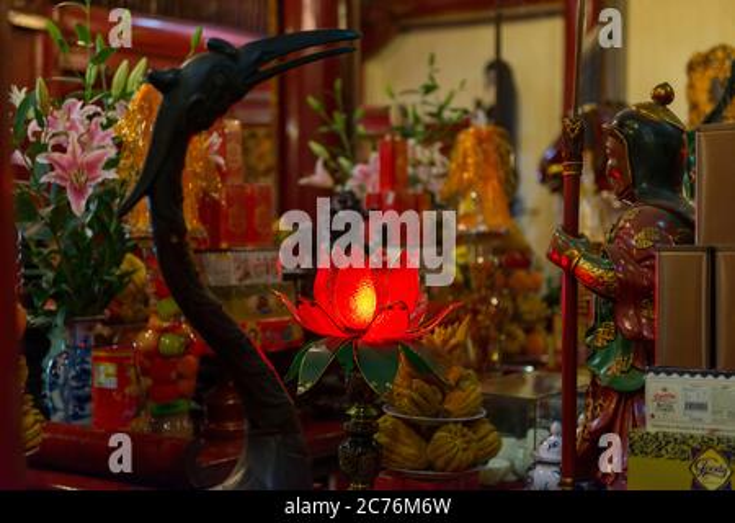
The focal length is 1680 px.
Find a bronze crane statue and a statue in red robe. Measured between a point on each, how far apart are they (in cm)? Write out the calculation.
Bronze crane statue: pixel (175, 259), depth ≈ 205.6 cm
Statue in red robe: pixel (628, 267), depth ≈ 279.6 cm
Offset in the image plane ≈ 66.9 cm
Depth offset = 279.6 − 205.6 = 74.0 cm
Straight-line distance = √(offset in the image plane² + depth offset²) = √(66.9² + 74.0²) = 99.8 cm
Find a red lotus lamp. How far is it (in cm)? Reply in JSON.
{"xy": [363, 347], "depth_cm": 250.4}
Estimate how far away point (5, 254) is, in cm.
198.4
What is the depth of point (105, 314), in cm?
352.0
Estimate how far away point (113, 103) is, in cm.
353.4
